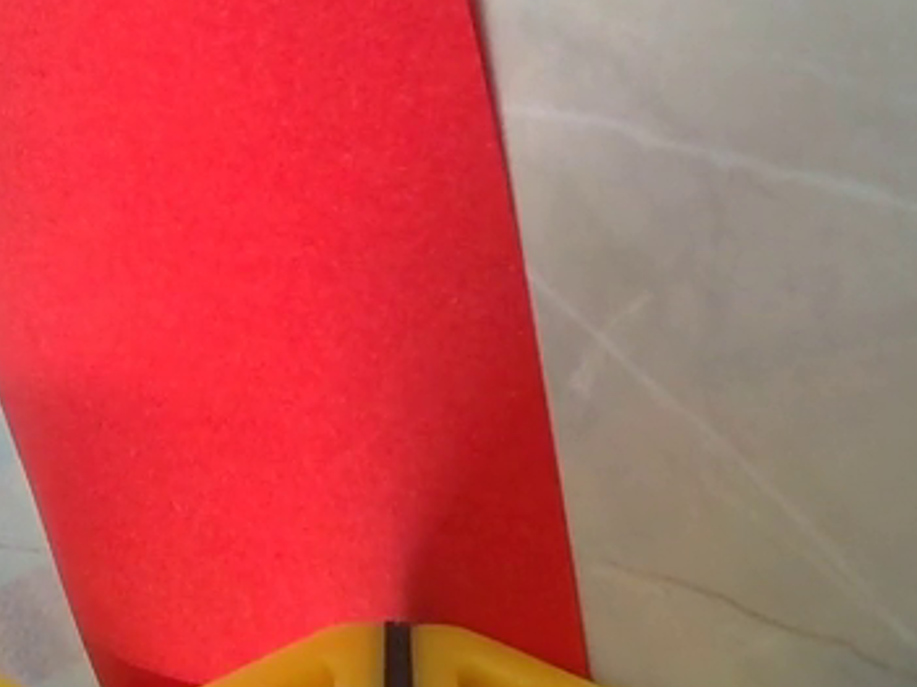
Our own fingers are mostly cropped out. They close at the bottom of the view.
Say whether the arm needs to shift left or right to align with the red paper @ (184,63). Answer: Confirmed: left.
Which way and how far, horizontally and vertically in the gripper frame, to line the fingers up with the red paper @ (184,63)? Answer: Move the gripper 2 cm left and 5 cm up.
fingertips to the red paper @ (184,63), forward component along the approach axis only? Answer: 2 cm or so.
